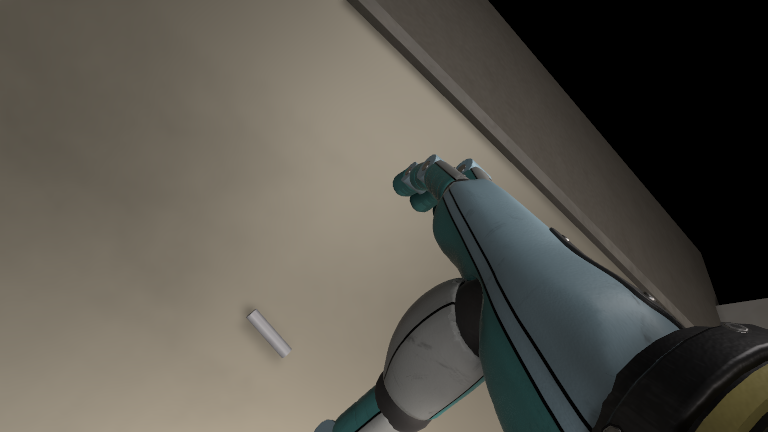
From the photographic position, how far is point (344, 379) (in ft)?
1.021

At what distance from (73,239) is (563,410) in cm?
29.6

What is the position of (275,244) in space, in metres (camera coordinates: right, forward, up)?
(-0.099, 0.320, -0.026)

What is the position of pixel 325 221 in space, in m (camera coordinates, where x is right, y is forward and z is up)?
(-0.061, 0.363, -0.006)

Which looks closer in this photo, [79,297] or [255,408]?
[79,297]

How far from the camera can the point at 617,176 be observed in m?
4.059

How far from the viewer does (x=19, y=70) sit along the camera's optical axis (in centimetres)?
25.2

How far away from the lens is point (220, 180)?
0.312m

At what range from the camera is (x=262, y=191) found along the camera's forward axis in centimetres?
33.2

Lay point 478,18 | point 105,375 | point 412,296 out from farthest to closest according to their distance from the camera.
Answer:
point 478,18
point 412,296
point 105,375

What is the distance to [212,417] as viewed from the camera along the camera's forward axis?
24.3cm

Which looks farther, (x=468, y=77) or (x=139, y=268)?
(x=468, y=77)

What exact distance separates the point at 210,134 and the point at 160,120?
0.039 meters

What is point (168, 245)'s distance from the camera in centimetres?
26.7

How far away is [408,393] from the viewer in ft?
0.348

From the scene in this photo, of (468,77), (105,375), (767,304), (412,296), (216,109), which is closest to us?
(105,375)

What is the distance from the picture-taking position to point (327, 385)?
0.984 ft

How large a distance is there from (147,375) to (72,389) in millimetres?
37

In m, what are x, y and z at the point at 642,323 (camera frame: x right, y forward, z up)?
(0.052, 0.070, -0.021)

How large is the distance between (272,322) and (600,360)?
0.889 ft

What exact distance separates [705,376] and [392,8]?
2.655 meters

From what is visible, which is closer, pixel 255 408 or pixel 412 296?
pixel 255 408

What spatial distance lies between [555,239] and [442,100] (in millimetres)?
551
